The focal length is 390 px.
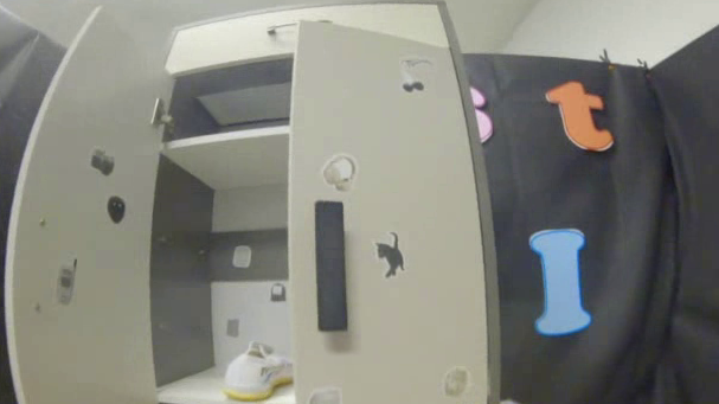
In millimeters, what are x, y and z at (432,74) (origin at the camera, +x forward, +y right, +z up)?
(559, 112, 232)

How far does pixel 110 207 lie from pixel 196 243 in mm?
317

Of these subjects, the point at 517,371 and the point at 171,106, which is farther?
the point at 517,371

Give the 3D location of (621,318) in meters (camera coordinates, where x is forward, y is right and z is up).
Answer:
(0.834, 0.745, -0.333)

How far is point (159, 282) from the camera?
1.926ft

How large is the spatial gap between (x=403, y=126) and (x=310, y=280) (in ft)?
0.873

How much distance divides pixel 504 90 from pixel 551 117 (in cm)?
18.4

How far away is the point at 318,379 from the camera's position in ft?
1.206

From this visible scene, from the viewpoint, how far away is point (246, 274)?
0.827 m

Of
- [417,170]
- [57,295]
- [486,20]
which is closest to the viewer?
[57,295]

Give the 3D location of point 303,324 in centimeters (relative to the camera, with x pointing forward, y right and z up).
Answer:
(38.2, -6.1, -14.7)

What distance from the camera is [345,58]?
19.88 inches

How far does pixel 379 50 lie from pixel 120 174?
439mm

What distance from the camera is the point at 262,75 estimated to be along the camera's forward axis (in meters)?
0.705

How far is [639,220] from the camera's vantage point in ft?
2.976

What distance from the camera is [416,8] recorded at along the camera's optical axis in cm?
68.9

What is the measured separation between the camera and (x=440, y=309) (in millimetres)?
446

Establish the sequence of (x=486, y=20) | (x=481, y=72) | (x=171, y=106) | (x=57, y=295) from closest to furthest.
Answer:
(x=57, y=295)
(x=171, y=106)
(x=481, y=72)
(x=486, y=20)

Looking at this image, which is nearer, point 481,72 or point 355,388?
point 355,388

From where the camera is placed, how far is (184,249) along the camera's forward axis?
27.59 inches

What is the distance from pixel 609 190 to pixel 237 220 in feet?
3.436

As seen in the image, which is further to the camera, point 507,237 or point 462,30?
point 462,30

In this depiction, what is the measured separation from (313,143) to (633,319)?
1011 mm
